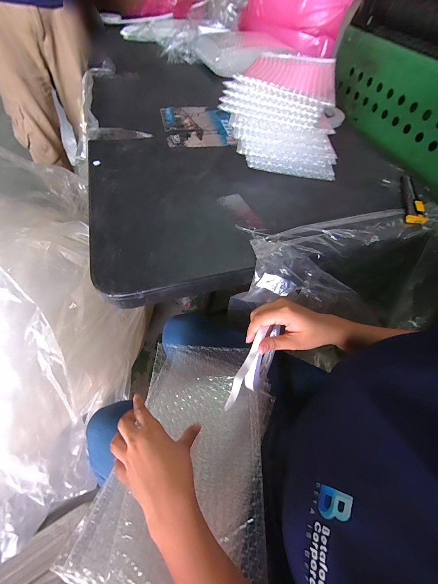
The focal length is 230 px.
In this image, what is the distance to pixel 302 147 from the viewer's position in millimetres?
444

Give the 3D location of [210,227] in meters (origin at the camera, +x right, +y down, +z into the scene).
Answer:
(-0.014, -0.108, 0.389)

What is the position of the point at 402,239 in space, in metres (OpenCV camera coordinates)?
(0.338, -0.096, 0.424)

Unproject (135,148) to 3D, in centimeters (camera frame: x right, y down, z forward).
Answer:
(-18.0, -31.0, 49.6)

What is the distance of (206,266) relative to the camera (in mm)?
348

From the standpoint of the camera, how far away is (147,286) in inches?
12.54

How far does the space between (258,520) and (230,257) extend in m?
0.363

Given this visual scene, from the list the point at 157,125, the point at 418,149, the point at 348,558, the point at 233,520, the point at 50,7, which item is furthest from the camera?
the point at 50,7

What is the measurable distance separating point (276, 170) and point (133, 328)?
50.7cm

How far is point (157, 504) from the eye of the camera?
9.17 inches

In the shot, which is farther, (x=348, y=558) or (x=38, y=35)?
(x=38, y=35)

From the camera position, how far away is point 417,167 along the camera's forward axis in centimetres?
63.1

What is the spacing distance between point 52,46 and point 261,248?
1.149 m

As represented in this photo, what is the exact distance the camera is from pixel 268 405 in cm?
41.2

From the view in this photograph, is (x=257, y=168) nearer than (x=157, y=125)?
Yes

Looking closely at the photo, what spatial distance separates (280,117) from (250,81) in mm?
78

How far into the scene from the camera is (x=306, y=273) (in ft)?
1.115

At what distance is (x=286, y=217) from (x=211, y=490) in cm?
43.1

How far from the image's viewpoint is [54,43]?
82.5 cm

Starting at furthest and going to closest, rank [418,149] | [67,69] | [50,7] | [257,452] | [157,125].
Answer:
[67,69] > [50,7] > [418,149] > [157,125] > [257,452]

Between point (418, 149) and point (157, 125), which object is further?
point (418, 149)

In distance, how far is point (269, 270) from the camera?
0.331 m

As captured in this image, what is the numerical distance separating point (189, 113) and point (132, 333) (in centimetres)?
59.2
